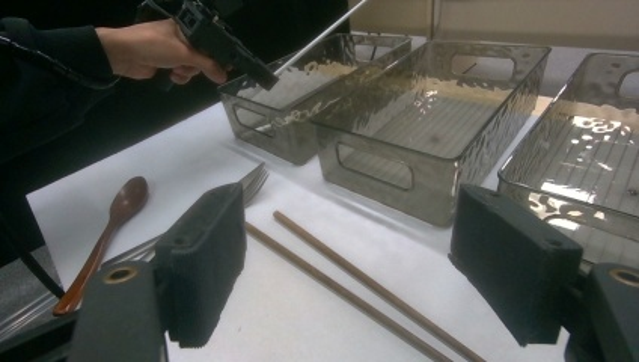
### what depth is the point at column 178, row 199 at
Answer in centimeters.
Approx. 39.3 centimeters.

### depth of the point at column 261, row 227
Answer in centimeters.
Approx. 33.4 centimeters.

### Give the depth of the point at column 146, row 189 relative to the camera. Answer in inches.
Approx. 16.0 inches.

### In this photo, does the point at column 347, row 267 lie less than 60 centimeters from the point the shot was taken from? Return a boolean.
True

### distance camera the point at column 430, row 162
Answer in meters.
Approx. 0.254 meters.

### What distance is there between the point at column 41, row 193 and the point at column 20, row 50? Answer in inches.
Approx. 9.2 inches.

